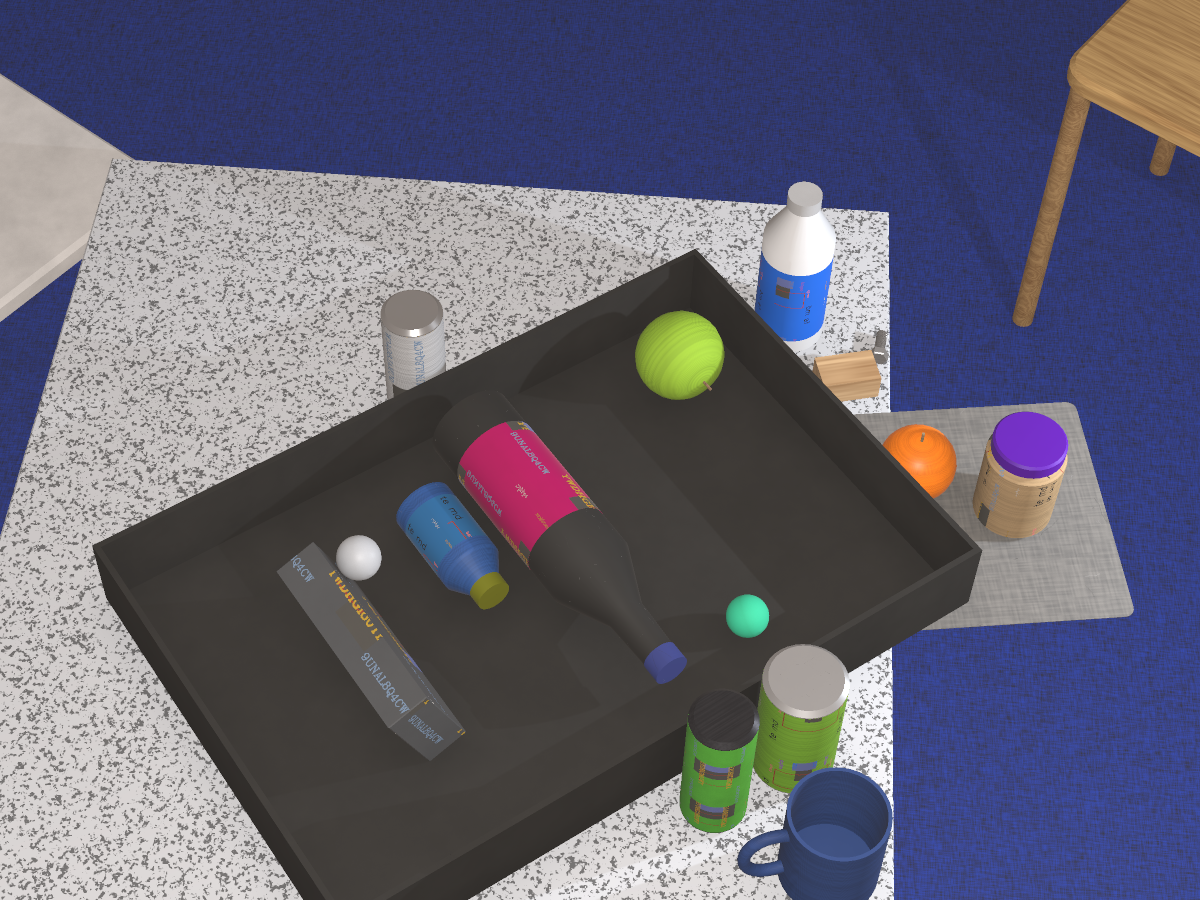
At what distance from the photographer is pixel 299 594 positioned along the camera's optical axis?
5.773ft

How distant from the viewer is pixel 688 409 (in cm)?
199.2

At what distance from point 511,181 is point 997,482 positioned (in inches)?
58.96

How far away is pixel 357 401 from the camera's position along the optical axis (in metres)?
1.994

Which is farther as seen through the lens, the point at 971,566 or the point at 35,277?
the point at 35,277

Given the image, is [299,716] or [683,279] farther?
[683,279]

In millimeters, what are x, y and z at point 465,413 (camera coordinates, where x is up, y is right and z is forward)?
(31, -114, 1888)

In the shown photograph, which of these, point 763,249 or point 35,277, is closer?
point 763,249

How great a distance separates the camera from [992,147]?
329.4cm

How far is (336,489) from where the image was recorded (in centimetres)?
192.8

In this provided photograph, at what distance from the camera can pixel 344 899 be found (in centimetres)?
168.9

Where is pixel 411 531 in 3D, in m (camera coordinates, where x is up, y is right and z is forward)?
(-0.068, -0.157, 1.860)

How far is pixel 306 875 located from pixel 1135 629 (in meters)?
1.443

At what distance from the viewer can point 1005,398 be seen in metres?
2.998

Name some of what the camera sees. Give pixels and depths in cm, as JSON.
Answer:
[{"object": "ball", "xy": [747, 616], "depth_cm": 181.8}]

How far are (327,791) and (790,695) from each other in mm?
373

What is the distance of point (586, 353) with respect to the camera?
201.8 centimetres

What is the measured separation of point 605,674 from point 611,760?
14.2cm
